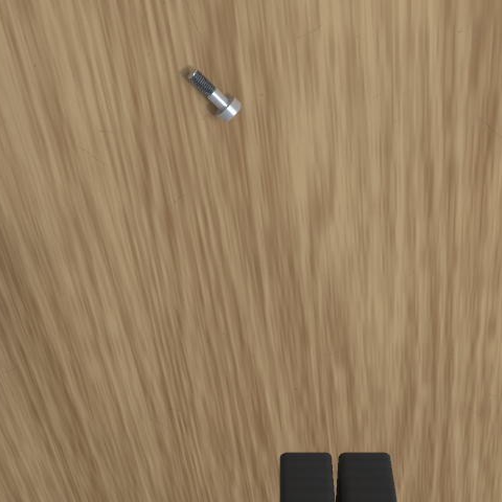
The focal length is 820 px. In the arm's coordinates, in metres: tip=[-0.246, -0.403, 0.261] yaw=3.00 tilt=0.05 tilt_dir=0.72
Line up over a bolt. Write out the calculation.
Bolt: at (215, 96)
Spot straight below the gripper: (319, 56)
Error right in the picture ≈ -0.036 m
Error up in the picture ≈ -0.013 m
Picture right, in the arm's axes = (cos(yaw), sin(yaw)) = (cos(3.00), sin(3.00)) = (-0.990, 0.141)
Picture up, in the arm's axes = (-sin(yaw), cos(yaw)) = (-0.141, -0.990)
Move = error right · picture right + error up · picture up = -0.036 · (-0.990, 0.141) + (-0.013) · (-0.141, -0.990) = (0.037, 0.008) m
New position = tip + move = (-0.246, -0.403) + (0.037, 0.008) = (-0.209, -0.395) m
Distance to move = √(0.037² + 0.008²) = 0.038 m
Lined up already (within 0.02 m)? 0.038 ≥ 0.02, so no
